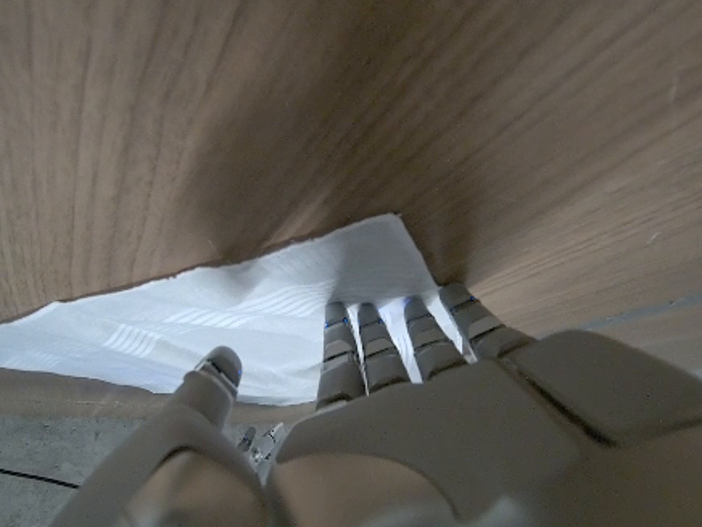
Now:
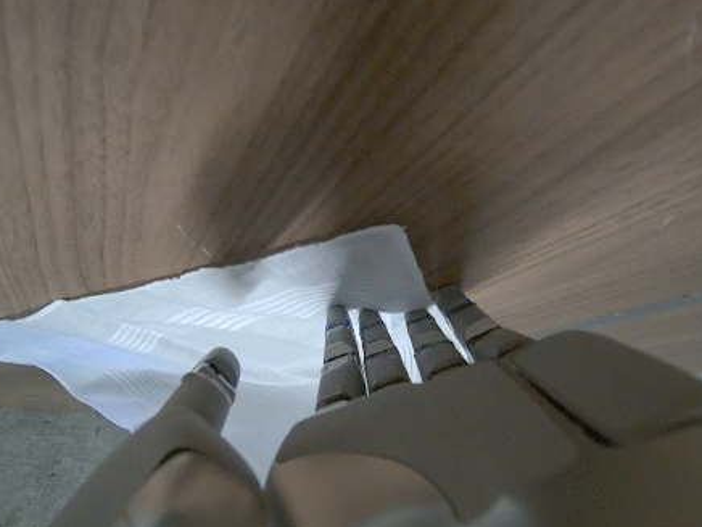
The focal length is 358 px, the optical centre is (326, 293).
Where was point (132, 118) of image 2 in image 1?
[183, 150]
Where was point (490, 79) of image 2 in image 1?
[502, 120]
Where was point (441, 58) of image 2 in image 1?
[462, 104]
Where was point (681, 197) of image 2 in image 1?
[667, 215]
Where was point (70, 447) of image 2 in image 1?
[68, 452]
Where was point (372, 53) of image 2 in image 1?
[402, 100]
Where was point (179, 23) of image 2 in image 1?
[238, 76]
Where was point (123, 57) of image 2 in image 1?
[184, 101]
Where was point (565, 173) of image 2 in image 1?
[565, 196]
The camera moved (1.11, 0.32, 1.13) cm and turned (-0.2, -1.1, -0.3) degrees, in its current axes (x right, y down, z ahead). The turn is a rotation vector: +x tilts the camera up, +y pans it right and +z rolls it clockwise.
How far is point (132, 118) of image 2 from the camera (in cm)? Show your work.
Match in image 1: (183, 150)
Lens distortion: small, but non-square pixels can throw off triangulation
Depth by eye ≈ 9.3 cm
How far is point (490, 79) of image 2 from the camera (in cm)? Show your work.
Match in image 1: (502, 120)
Lens distortion: small, but non-square pixels can throw off triangulation
Depth by eye ≈ 8.3 cm
